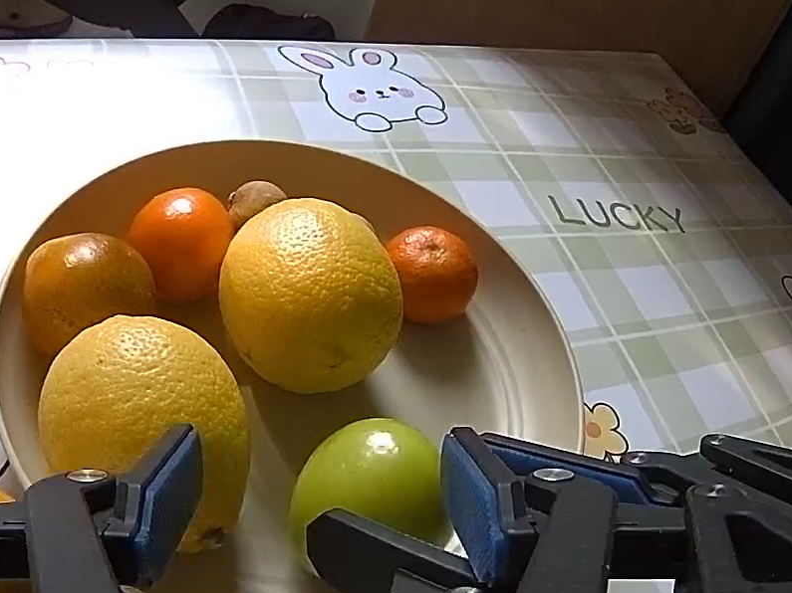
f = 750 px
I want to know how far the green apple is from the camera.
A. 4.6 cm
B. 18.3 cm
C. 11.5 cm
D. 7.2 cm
B.
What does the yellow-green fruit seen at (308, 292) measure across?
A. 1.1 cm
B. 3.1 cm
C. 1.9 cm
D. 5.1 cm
D.
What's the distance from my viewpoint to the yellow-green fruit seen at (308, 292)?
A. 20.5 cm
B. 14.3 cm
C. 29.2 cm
A.
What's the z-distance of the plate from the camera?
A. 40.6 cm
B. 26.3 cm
B.
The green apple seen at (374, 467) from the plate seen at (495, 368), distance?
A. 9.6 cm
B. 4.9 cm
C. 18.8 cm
A.
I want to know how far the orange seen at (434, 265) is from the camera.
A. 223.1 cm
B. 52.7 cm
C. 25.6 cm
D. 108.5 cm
C.
